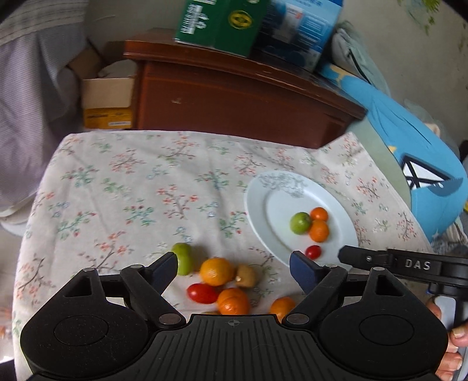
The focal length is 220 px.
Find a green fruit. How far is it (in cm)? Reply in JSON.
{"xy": [299, 224], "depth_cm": 28.4}
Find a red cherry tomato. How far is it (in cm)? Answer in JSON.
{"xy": [312, 251], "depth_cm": 26.8}
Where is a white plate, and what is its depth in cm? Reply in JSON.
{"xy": [277, 195], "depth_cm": 34.5}
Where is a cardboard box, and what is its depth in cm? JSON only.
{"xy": [226, 25], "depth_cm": 23.5}
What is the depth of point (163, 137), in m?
0.348
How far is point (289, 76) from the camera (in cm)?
31.1
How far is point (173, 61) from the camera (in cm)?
25.8
